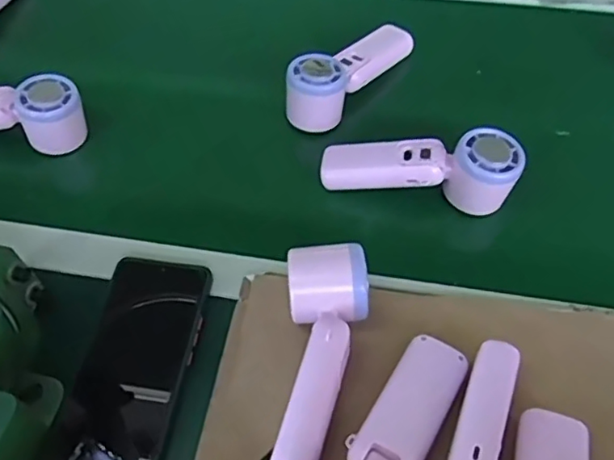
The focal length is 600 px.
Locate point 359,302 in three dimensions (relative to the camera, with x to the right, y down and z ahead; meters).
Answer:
(0.037, 0.050, 0.418)

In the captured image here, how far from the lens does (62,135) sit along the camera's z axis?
0.558m

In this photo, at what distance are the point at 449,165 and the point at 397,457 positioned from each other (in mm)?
248

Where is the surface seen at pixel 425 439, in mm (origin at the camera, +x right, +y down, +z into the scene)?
(75, 132, 378)

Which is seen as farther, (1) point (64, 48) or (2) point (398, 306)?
(1) point (64, 48)

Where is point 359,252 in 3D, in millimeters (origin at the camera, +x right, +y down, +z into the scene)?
(38, 16, 428)

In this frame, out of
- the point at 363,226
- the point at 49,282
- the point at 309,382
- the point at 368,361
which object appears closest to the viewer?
the point at 309,382

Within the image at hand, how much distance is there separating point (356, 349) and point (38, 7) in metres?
0.591

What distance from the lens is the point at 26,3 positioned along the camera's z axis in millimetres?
729

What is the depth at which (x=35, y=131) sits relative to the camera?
555 millimetres

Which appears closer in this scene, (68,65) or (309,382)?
(309,382)

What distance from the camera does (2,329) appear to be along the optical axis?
40.5 cm

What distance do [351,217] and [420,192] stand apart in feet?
0.223

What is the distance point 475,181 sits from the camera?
0.495 m

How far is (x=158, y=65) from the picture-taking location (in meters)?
0.732

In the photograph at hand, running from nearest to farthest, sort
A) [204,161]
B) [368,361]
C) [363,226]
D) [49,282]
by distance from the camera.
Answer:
[368,361], [49,282], [363,226], [204,161]

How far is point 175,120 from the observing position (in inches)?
26.24

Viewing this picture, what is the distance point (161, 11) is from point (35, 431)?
1.731 ft

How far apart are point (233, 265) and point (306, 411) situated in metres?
0.156

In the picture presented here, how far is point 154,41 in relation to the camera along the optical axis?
733 millimetres

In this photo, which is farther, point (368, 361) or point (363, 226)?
point (363, 226)

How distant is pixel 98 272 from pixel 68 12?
1.353 ft

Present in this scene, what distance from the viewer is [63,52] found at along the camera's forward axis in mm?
727
